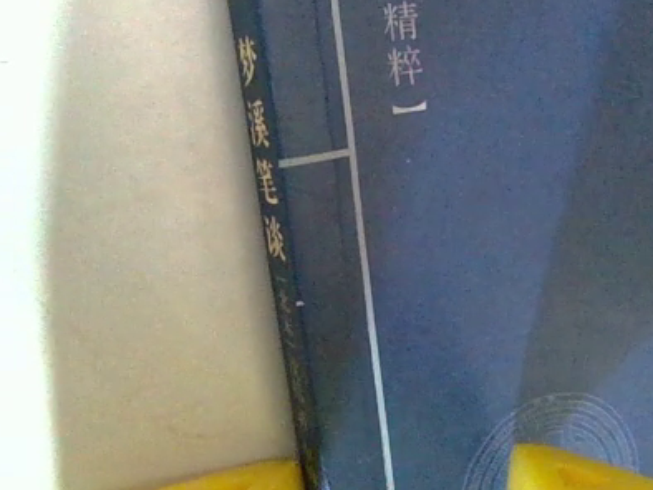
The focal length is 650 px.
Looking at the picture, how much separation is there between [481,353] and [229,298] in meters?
0.04

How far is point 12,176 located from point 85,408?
0.03m

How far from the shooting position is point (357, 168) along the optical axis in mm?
79

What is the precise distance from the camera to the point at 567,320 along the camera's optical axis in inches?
3.57

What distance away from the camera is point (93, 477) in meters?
0.08

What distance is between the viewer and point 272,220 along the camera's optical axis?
8.1cm

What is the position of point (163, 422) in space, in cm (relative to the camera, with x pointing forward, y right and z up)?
(8.5, -2.0, -2.2)

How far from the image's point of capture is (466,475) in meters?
0.09

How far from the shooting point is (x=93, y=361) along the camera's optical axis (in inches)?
3.11

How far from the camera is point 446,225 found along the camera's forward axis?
3.28 inches

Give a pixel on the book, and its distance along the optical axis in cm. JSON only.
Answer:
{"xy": [600, 255], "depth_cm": 9.0}

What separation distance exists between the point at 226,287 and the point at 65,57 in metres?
0.03

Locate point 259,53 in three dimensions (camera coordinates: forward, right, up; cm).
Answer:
(7.4, -0.7, 2.2)

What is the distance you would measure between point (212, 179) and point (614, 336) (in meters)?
0.06

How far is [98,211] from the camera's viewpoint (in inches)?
2.99
